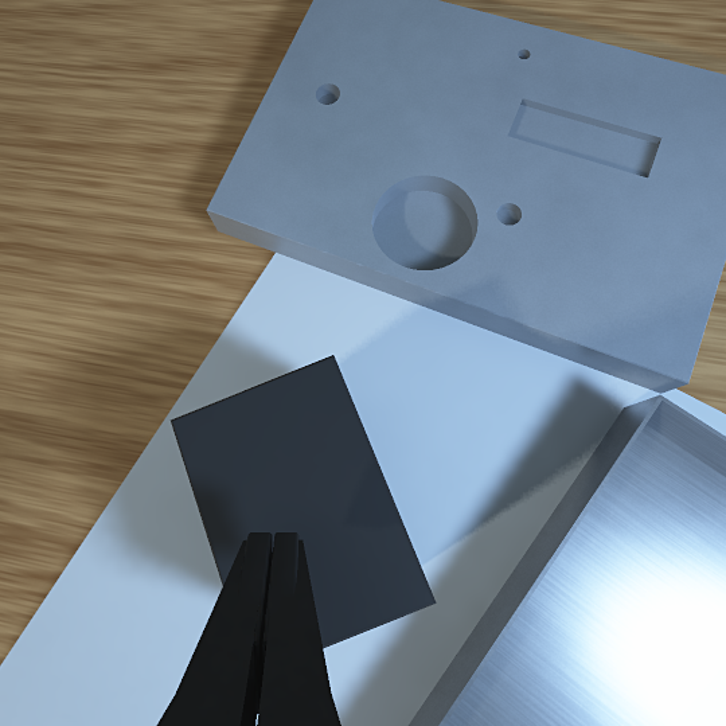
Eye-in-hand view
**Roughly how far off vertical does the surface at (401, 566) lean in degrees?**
90

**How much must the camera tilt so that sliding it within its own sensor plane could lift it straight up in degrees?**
76

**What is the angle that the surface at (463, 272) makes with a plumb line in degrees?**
90

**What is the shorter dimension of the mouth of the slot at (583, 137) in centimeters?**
2

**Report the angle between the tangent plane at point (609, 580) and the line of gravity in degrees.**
90

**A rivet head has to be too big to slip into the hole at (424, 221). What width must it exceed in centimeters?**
5

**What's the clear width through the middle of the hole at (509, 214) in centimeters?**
1

